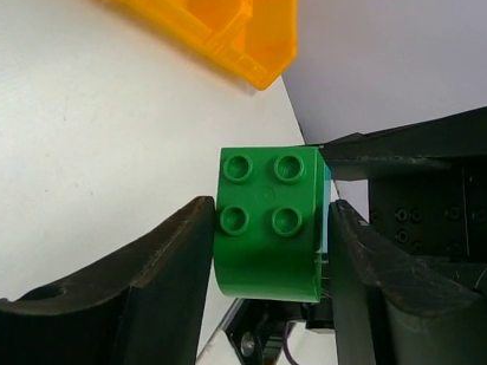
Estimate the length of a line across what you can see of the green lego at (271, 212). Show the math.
True size ~ 4.6 cm
Edges: (266, 298), (276, 148)
Size in pixels = sqrt((276 - 266)**2 + (298 - 148)**2) = 150 px
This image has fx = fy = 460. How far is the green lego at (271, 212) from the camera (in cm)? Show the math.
Distance = focal length * true size / size in pixels = 460 * 4.6 / 150 = 14.1 cm
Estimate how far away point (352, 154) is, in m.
0.169
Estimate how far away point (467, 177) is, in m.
0.188
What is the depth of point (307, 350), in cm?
70.4
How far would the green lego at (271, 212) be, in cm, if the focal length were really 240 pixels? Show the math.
Distance = focal length * true size / size in pixels = 240 * 4.6 / 150 = 7.4 cm
